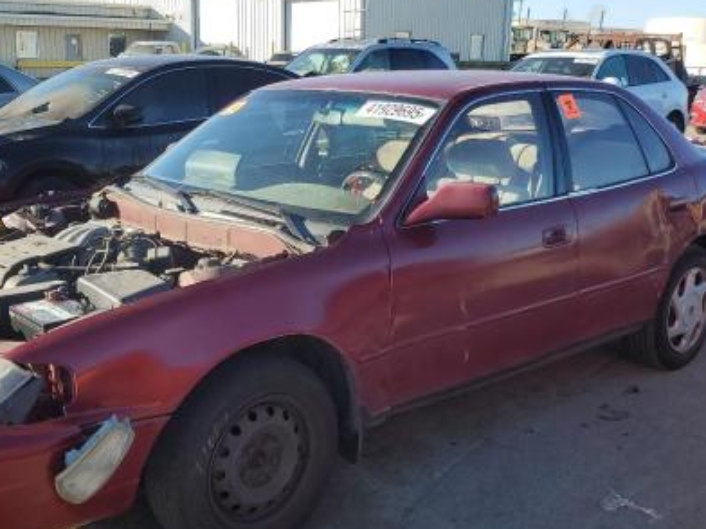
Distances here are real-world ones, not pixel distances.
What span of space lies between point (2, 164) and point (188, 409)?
464 centimetres

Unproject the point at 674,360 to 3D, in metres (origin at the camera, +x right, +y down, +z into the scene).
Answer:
(1.80, 0.55, 5.25)

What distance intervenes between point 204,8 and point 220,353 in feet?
121

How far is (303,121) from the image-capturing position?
4.31 m

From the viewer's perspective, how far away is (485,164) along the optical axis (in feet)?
13.3

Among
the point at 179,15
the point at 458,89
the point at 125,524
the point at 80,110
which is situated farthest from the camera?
the point at 179,15

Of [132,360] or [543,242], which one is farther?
[543,242]

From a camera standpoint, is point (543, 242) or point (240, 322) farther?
point (543, 242)

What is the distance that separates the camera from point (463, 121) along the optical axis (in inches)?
157

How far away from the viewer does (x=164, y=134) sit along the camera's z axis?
25.2 ft

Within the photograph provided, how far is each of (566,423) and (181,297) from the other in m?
2.36

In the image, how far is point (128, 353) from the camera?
2749mm

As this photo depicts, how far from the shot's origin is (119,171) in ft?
24.2

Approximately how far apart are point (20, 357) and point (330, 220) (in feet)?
4.50

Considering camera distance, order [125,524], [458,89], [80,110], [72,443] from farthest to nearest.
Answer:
[80,110] → [458,89] → [125,524] → [72,443]

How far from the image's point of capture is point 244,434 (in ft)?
10.1

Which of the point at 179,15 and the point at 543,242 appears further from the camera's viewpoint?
the point at 179,15

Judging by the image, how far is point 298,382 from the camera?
3.20 m

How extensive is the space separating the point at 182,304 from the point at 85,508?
0.70 meters

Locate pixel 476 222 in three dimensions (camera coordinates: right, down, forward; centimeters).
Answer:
(51, -17, 386)

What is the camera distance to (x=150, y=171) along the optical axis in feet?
14.6

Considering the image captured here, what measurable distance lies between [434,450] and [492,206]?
4.20 feet

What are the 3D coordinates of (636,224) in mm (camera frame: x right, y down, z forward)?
(1411, -198, 4690)
